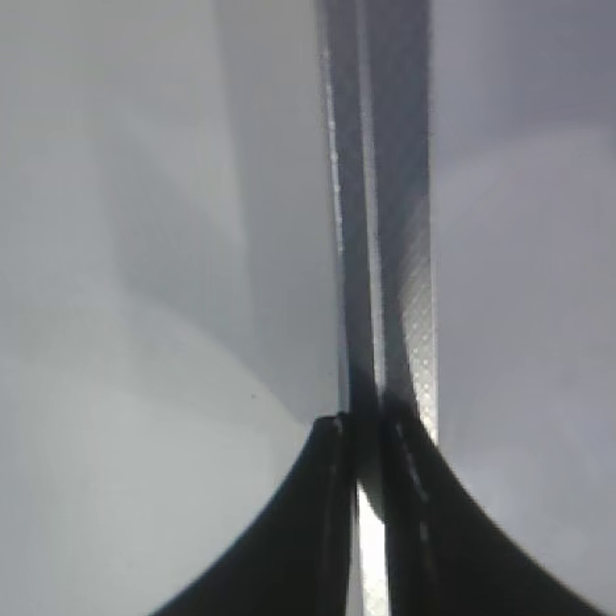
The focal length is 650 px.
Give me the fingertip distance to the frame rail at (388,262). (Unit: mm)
44

